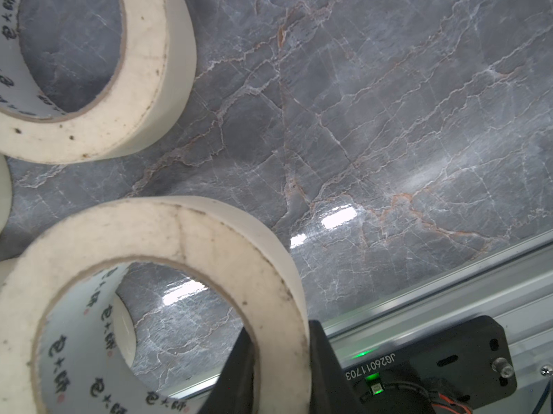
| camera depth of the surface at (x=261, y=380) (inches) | 3.1 |
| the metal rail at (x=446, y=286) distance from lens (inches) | 6.9 |
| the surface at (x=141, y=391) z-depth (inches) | 4.4 |
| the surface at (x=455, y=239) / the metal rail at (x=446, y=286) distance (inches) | 1.5 |
